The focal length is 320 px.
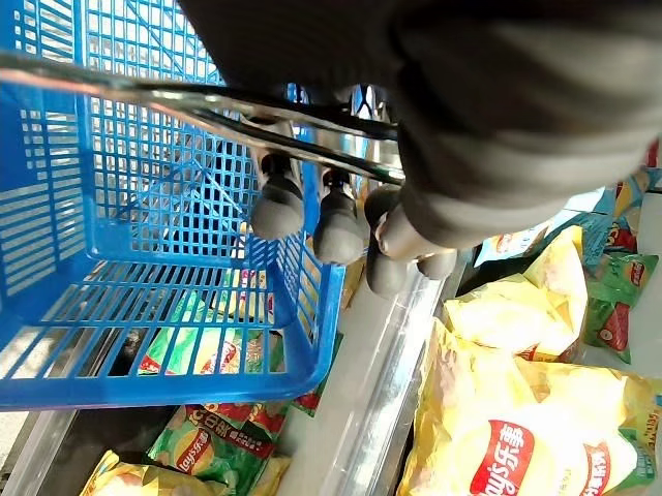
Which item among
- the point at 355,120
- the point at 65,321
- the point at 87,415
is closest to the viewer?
the point at 355,120

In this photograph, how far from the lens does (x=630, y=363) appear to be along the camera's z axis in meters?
0.455

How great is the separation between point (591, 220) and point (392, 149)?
425 mm

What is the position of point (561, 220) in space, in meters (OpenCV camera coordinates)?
(0.279, -0.058, 0.409)

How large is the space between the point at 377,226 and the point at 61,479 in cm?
64.9

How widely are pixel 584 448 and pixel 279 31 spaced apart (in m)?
0.375

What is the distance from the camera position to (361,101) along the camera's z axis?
0.390 ft

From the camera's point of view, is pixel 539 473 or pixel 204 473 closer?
pixel 539 473

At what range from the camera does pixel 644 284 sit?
18.68 inches

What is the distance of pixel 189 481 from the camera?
1.752 feet

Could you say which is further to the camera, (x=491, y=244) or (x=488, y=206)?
(x=491, y=244)

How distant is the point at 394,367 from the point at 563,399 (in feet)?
0.490

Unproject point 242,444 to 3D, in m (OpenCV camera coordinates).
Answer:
(-0.171, 0.319, 0.579)

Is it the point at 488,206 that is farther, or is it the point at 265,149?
the point at 265,149

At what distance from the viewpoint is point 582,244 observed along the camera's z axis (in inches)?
16.71

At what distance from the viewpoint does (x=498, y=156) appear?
0.177 ft

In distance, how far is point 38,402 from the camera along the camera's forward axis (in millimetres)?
204

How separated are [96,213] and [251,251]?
170 mm

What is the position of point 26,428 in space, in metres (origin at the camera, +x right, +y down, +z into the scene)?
(-0.468, 0.243, 0.479)

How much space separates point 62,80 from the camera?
0.251 ft

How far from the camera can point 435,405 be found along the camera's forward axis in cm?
31.1

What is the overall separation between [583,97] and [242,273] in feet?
1.309

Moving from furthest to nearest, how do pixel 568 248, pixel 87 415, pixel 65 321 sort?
pixel 87 415, pixel 568 248, pixel 65 321
